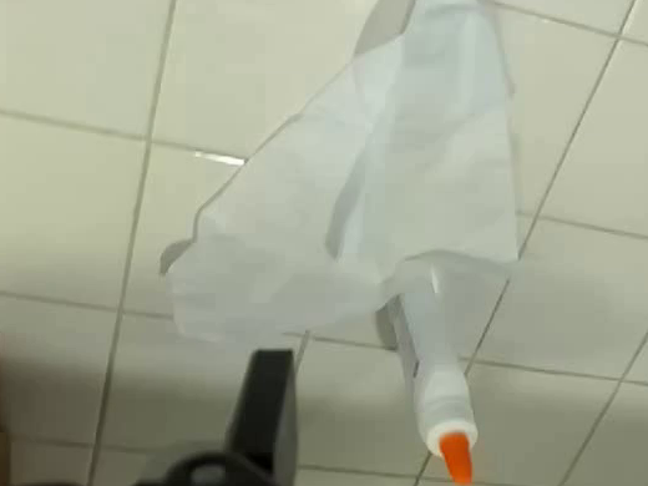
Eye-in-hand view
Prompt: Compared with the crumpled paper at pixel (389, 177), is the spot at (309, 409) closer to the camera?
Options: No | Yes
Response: No

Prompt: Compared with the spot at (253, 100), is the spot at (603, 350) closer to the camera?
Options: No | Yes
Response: No

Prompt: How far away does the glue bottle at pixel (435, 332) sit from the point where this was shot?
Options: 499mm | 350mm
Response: 499mm

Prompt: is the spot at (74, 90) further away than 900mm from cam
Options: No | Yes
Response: No

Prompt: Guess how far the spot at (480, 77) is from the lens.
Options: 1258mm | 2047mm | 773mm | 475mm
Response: 475mm

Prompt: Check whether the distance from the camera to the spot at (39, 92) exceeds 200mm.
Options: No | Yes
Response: Yes

